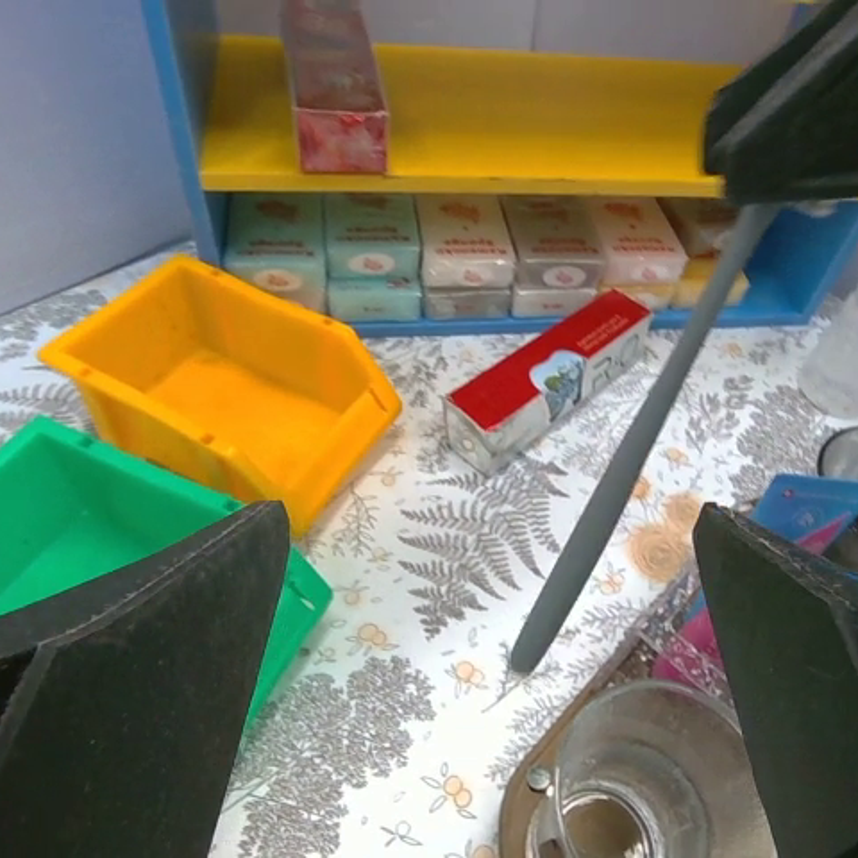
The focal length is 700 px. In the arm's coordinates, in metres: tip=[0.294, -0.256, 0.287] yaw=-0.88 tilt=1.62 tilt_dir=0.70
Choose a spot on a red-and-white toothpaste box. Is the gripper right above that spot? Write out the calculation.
Red-and-white toothpaste box: at (499, 412)
Going straight down, the gripper lands at: (419, 831)
Gap right in the image ≈ 0.029 m
Gap up in the image ≈ 0.237 m
Image right, in the arm's axes = (cos(yaw), sin(yaw)) = (cos(-0.88), sin(-0.88)) = (0.637, -0.771)
Image up, in the arm's axes = (-sin(yaw), cos(yaw)) = (0.771, 0.637)
Move = gap right * image right + gap up * image up = 0.029 * (0.637, -0.771) + 0.237 * (0.771, 0.637) = (0.201, 0.129) m
New position = tip + move = (0.294, -0.256) + (0.201, 0.129) = (0.495, -0.127) m
Length of the move = sqrt(0.201^2 + 0.129^2) = 0.239 m
Lined up (within 0.02 m)? 0.239 >= 0.02, so no
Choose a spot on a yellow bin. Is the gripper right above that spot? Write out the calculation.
Yellow bin: at (236, 388)
Going straight down, the gripper lands at: (419, 831)
Gap right in the image ≈ -0.156 m
Gap up in the image ≈ 0.274 m
Image right, in the arm's axes = (cos(yaw), sin(yaw)) = (cos(-0.88), sin(-0.88)) = (0.637, -0.771)
Image up, in the arm's axes = (-sin(yaw), cos(yaw)) = (0.771, 0.637)
Move = gap right * image right + gap up * image up = -0.156 * (0.637, -0.771) + 0.274 * (0.771, 0.637) = (0.112, 0.295) m
New position = tip + move = (0.294, -0.256) + (0.112, 0.295) = (0.406, 0.039) m
Length of the move = sqrt(0.112^2 + 0.295^2) = 0.316 m
Lined up (within 0.02 m)? 0.316 >= 0.02, so no
